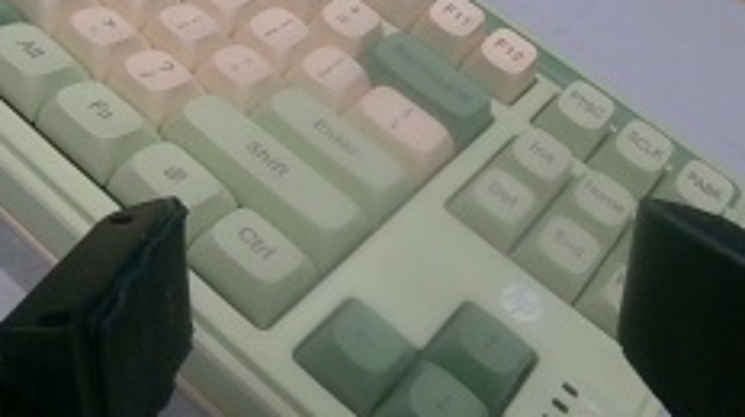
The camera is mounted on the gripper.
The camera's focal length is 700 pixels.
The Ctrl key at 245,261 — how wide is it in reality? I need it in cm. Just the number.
2.1
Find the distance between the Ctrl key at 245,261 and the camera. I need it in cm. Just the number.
13.9
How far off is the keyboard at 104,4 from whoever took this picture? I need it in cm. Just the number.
18.0
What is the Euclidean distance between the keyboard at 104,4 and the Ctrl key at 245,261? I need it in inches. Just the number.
3.4
